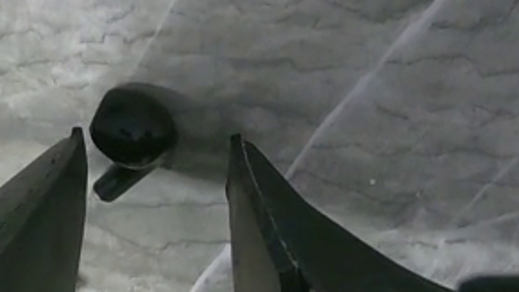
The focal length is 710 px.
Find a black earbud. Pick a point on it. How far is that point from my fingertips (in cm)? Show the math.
Where the fingertips would meet: at (154, 155), depth: about 14.9 cm
Black earbud: at (133, 126), depth: about 14.3 cm
Forward = object depth - fingertip depth = 14.3 - 14.9 = -0.6 cm
Right of the fingertips: about -0.4 cm
Down from the fingertips: about -0.7 cm
Total distance = sqrt(forward^2 + right^2 + down^2) = sqrt((-0.6)^2 + (-0.4)^2 + (-0.7)^2) = 1.0 cm
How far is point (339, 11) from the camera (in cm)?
13.0
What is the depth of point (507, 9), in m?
0.123
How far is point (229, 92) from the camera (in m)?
0.144
